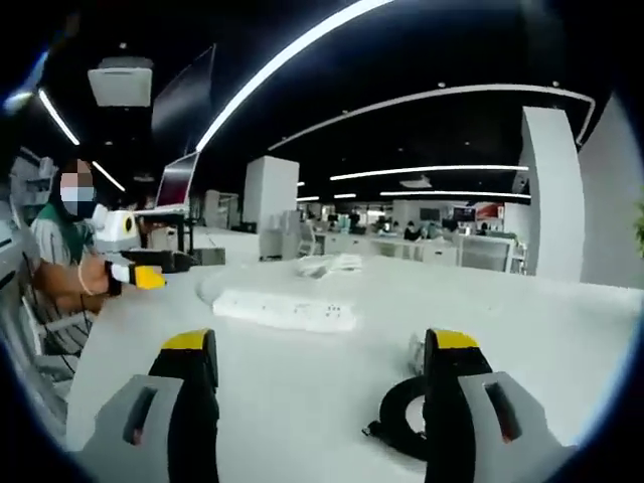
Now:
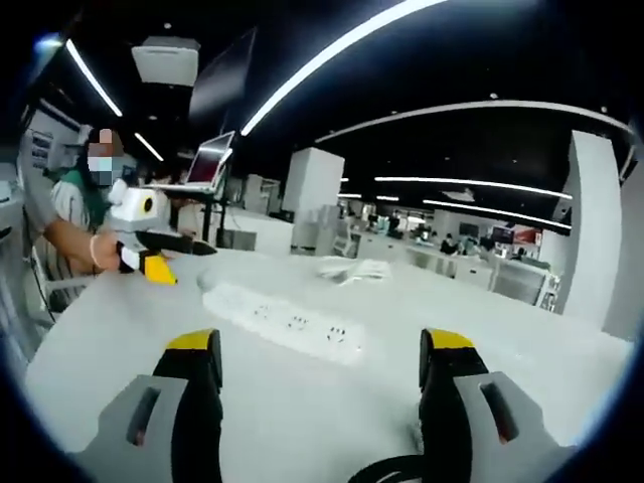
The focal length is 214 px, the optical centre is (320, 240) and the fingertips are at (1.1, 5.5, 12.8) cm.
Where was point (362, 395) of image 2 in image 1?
[356, 362]
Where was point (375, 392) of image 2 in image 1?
[369, 354]
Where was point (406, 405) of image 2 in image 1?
[402, 352]
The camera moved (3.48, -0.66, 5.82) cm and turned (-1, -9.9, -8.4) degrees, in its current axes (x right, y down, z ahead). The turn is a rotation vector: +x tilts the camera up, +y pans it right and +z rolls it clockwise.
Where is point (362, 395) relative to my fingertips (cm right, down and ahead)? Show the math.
Same point in image 1: (356, 362)
Lens distortion: too large to triangulate
Depth by eye ≈ 15.7 cm
Right of the camera ≈ 4.0 cm
Down from the camera ≈ 14.5 cm
Offset = (right, down, depth) - fingertips = (4.0, 14.5, 15.7) - (1.1, 5.5, 12.8) = (2.9, 9.0, 2.9) cm
Would the fingertips close on that exact spot? no
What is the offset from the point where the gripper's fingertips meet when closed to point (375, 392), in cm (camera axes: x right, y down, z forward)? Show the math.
Same point in image 1: (369, 354)
Lens distortion: too large to triangulate
Depth by eye ≈ 16.1 cm
Right of the camera ≈ 5.3 cm
Down from the camera ≈ 14.6 cm
Offset = (right, down, depth) - fingertips = (5.3, 14.6, 16.1) - (1.1, 5.5, 12.8) = (4.2, 9.1, 3.3) cm
Would the fingertips close on that exact spot? no
